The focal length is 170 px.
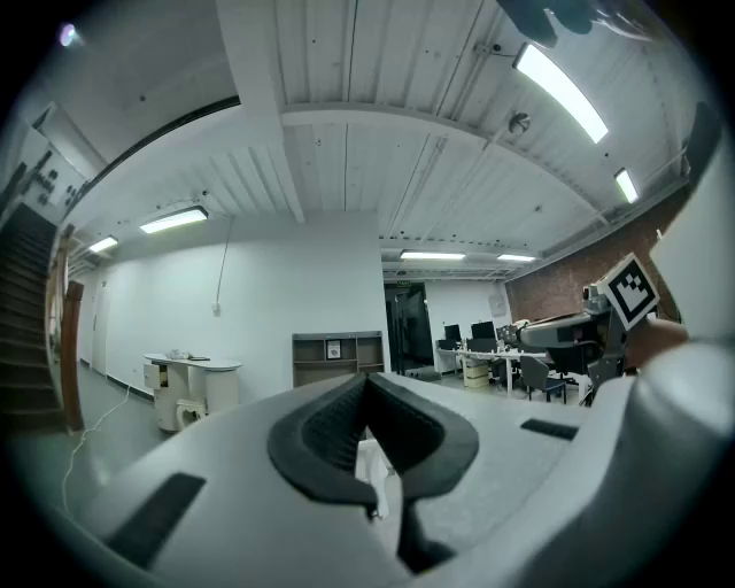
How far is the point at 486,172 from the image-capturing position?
156.3 centimetres

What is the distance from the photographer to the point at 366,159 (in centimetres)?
149.6

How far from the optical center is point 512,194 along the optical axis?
71.49 inches

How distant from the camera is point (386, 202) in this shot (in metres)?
2.14

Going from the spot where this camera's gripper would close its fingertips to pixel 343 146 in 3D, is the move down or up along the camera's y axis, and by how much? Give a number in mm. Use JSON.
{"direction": "up", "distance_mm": 1425}

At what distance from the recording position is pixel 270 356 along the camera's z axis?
63.52 inches

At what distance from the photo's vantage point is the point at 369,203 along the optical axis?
2.14 m

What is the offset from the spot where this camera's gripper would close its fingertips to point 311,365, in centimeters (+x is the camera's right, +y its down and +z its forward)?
(-54.5, 69.2, 152.3)

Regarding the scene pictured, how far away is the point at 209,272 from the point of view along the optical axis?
5.771 feet

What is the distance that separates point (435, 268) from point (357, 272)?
2697mm

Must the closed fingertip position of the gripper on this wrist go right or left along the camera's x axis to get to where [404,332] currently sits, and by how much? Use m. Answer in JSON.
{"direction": "right", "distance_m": 0.500}

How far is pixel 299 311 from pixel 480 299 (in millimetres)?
5057

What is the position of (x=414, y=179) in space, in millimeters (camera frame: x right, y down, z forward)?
(569, -1310, 1768)

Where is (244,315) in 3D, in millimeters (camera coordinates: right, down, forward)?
(-1340, 256, 1689)

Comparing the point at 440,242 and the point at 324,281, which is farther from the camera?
the point at 440,242

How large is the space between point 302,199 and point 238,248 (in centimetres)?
102.7

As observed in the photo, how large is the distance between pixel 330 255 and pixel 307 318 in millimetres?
766

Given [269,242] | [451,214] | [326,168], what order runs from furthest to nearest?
1. [451,214]
2. [269,242]
3. [326,168]

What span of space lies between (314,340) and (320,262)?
0.87 m

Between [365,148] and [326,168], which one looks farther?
[326,168]

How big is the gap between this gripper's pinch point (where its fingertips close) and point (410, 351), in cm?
212.1

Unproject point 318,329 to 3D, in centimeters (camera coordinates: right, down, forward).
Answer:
(-47.9, 38.2, 174.0)

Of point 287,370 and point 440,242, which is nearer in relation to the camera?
point 287,370

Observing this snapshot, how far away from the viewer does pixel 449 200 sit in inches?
81.98

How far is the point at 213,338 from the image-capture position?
5.169 ft

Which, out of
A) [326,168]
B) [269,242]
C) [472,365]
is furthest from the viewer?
[472,365]

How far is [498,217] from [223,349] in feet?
14.19
